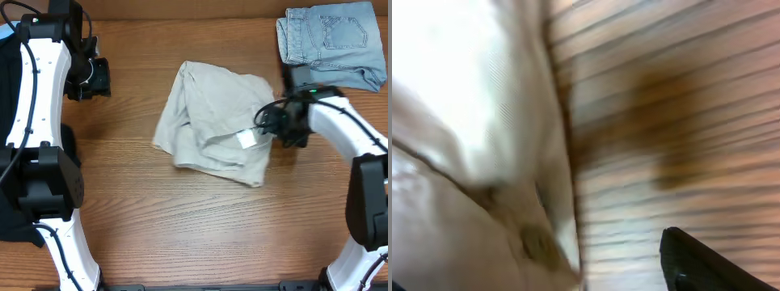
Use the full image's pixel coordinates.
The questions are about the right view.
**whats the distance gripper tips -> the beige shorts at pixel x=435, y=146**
7.6 cm

